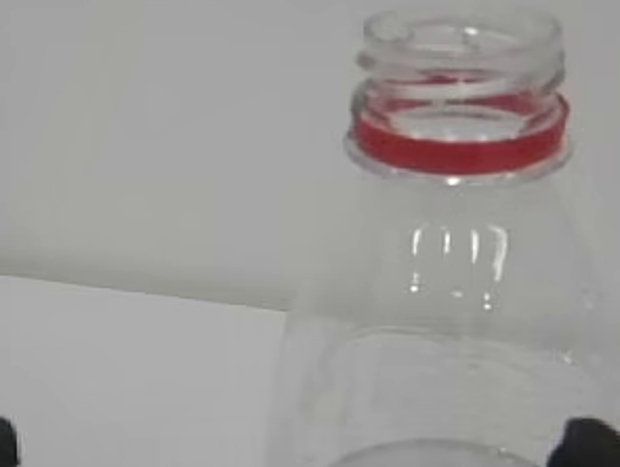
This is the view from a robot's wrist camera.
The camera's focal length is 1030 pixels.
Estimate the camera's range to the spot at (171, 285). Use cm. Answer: roughly 51.5 centimeters
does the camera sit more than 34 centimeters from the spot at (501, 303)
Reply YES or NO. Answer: YES
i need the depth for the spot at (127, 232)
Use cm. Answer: roughly 50.6 centimeters
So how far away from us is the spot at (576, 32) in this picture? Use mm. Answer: roughly 405 millimeters
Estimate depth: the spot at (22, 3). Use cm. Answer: roughly 45.9 centimeters
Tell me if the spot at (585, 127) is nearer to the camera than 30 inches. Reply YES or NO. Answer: YES
